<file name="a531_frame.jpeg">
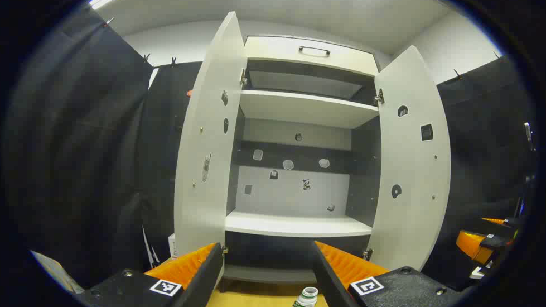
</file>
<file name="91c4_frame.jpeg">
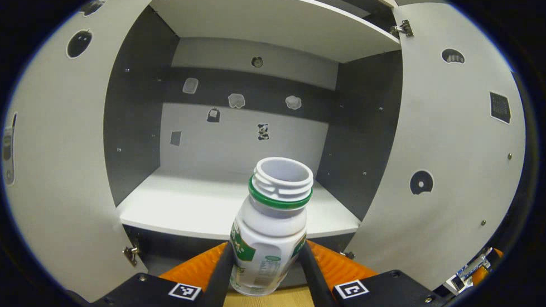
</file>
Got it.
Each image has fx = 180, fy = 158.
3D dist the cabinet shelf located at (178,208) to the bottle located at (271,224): 0.272 m.
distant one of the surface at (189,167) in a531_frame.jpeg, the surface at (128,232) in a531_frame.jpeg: The surface at (128,232) in a531_frame.jpeg.
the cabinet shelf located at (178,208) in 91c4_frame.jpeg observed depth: 0.286 m.
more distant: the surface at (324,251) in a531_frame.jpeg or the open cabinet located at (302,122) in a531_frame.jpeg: The open cabinet located at (302,122) in a531_frame.jpeg.
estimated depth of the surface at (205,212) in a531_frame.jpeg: 0.305 m.
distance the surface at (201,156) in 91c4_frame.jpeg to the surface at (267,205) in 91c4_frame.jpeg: 0.453 m.
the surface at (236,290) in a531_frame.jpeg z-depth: 0.449 m.
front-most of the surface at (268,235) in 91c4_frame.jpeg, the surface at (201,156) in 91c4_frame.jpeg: The surface at (268,235) in 91c4_frame.jpeg.
